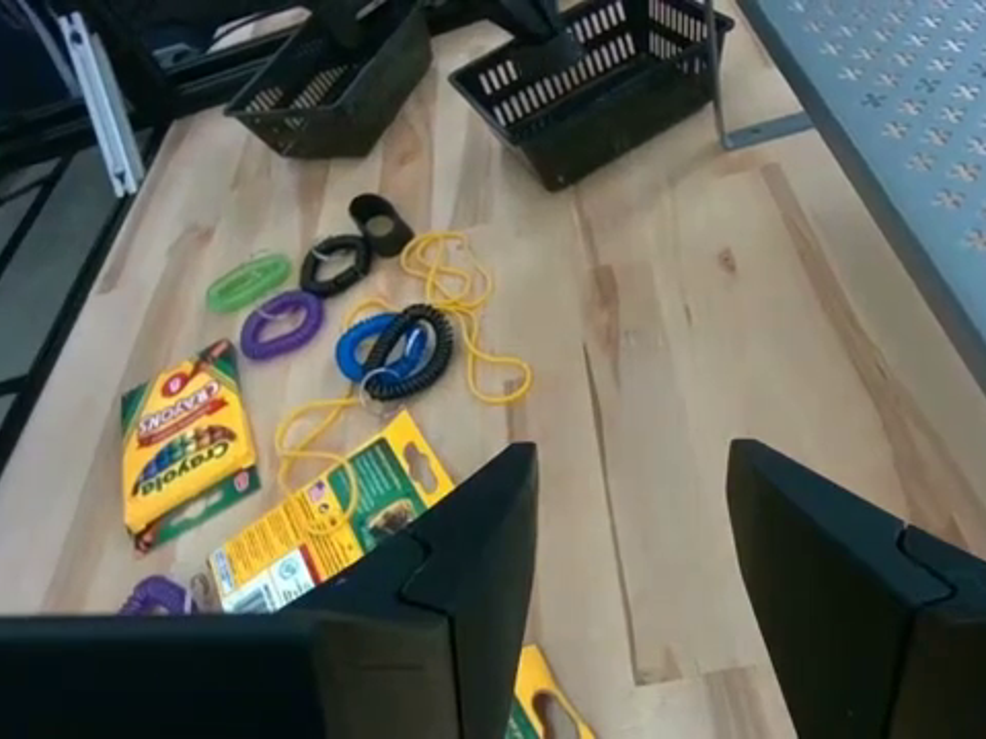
For the TCP to aim directly at the black basket at pixel x=557, y=132, the required in-plane correction is 2.7 centimeters to the left and 4.6 centimeters up.
To be level with the black basket at pixel x=557, y=132, the gripper must still advance 31.6 centimeters.
